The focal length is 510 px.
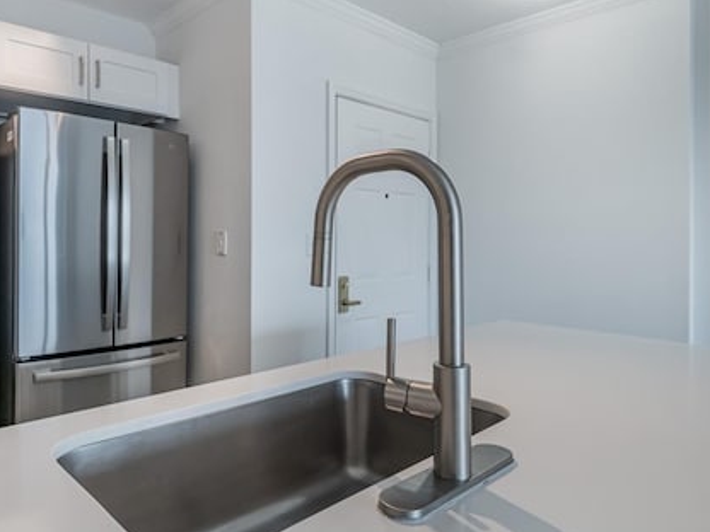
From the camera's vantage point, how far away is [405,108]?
316 cm

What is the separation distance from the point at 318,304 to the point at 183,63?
1.48 metres

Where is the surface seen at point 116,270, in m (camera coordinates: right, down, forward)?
(-1.05, 0.02, 2.13)

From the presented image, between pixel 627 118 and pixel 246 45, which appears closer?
pixel 246 45

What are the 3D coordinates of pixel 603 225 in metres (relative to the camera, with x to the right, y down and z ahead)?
(1.27, -0.21, 2.83)

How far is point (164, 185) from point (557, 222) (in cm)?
213

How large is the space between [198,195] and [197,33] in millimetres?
845

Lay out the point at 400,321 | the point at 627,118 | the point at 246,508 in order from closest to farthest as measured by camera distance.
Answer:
the point at 246,508 < the point at 627,118 < the point at 400,321

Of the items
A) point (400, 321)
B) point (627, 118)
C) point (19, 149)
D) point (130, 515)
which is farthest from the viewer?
point (400, 321)

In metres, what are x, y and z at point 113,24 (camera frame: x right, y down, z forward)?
(-1.35, -1.35, 2.65)

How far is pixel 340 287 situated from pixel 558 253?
4.05 feet

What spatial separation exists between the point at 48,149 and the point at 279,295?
1.18 m

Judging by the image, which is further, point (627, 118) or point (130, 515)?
point (627, 118)

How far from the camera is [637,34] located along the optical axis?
2.69 metres

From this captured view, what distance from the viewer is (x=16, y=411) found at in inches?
75.2

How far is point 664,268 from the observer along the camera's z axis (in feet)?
8.71

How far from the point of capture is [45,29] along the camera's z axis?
7.91 ft

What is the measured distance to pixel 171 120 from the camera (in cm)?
263

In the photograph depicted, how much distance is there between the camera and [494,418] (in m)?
1.04

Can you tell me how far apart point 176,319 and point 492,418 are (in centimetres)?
176

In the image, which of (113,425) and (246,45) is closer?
(113,425)

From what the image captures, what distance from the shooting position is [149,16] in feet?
8.81

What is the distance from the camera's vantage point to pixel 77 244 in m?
2.03
